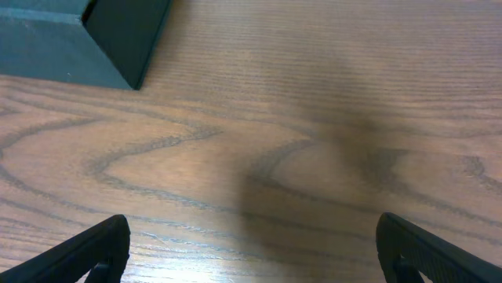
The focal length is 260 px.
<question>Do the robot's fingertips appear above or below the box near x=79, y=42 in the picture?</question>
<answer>In the picture, the robot's fingertips are below the box near x=79, y=42.</answer>
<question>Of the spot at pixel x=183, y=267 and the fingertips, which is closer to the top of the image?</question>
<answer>The fingertips are closer to the top edge than the spot at pixel x=183, y=267.</answer>
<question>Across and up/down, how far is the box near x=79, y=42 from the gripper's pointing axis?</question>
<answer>It's 120 mm to the left and 60 mm up in the gripper's frame.</answer>
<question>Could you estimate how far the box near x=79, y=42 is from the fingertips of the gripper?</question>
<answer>My estimate: 178 mm.</answer>
